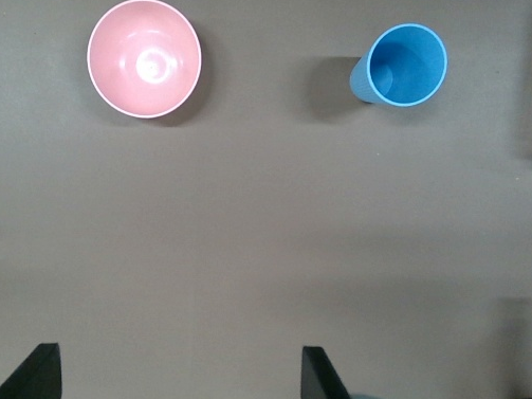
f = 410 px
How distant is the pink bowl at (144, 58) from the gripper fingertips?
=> Around 44.1 cm to the pink bowl at (144, 58).
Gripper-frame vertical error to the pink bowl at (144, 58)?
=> The gripper should go 20.5 cm up.
